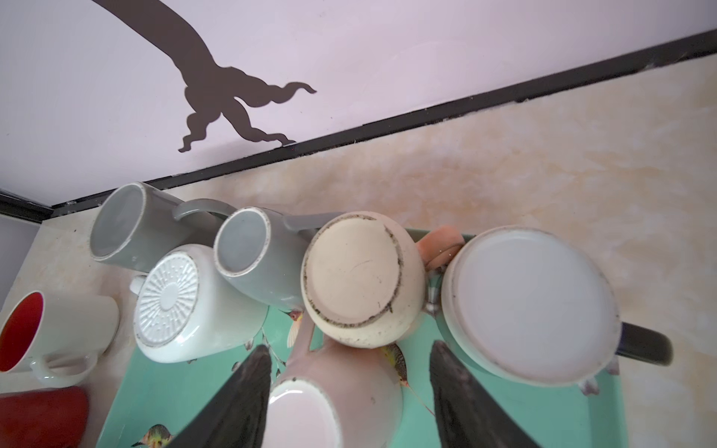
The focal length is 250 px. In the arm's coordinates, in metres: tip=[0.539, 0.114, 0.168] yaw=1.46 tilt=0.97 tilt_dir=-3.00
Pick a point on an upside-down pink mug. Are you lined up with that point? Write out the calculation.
Upside-down pink mug: pixel (349, 383)
Spot straight below the gripper: (408, 355)
Gap right in the picture ≈ -0.025 m
Gap up in the picture ≈ -0.014 m
Picture right, in the arm's axes = (cos(yaw), sin(yaw)) = (cos(1.46), sin(1.46)) = (0.111, 0.994)
Picture up, in the arm's axes = (-sin(yaw), cos(yaw)) = (-0.994, 0.111)
Move = gap right * picture right + gap up * picture up = -0.025 * (0.111, 0.994) + (-0.014) * (-0.994, 0.111) = (0.011, -0.026) m
Goal = tip + move = (0.539, 0.114) + (0.011, -0.026) = (0.550, 0.088) m
Length of the move = sqrt(0.011^2 + (-0.026)^2) = 0.028 m
Lined up (within 0.02 m)? 0.028 >= 0.02, so no
